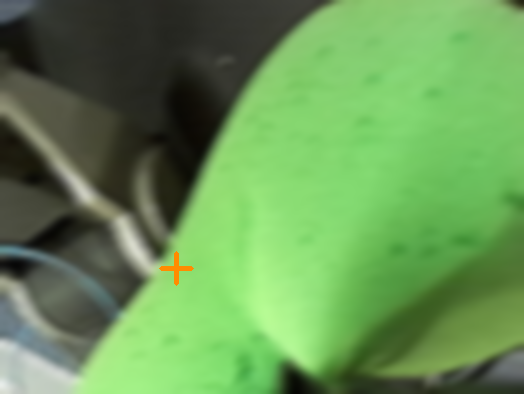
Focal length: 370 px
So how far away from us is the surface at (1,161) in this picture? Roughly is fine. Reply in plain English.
It's roughly 20 cm from the lens.
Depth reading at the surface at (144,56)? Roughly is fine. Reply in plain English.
Looks like 32 cm.
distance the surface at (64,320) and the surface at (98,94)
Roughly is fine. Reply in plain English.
Looks like 21 cm.
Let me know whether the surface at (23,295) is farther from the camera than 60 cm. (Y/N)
N
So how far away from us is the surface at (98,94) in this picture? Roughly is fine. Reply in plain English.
Estimated at 36 cm.
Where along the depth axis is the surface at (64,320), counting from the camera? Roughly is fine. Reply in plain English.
Around 27 cm.
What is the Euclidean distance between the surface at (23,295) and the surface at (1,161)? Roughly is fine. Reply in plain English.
I'd say 13 cm.
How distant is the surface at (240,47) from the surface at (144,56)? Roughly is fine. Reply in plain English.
Somewhere around 10 cm.
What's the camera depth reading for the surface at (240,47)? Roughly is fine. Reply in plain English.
26 cm, roughly.
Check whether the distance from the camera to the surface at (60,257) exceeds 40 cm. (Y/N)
N
